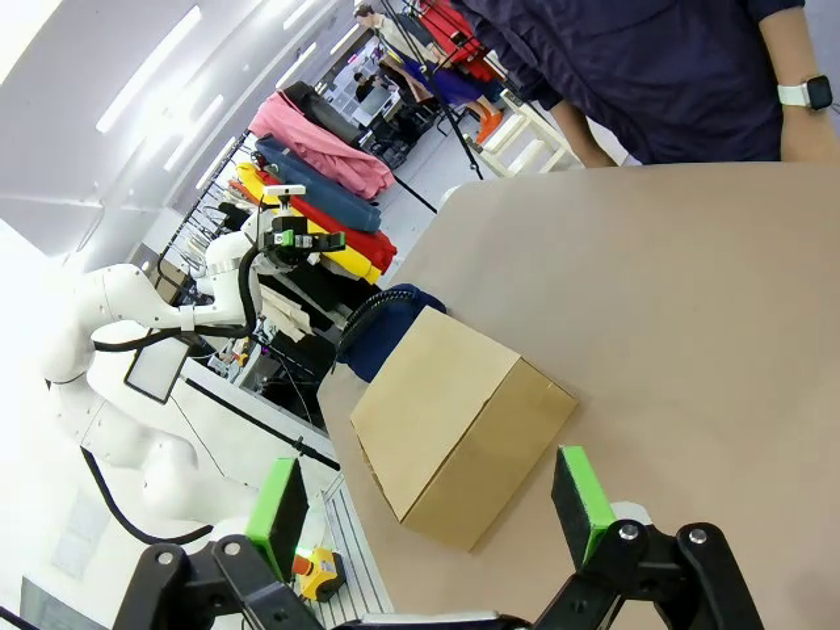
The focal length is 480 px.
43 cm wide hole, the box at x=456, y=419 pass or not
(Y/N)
Y

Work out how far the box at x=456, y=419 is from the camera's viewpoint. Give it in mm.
approx. 413 mm

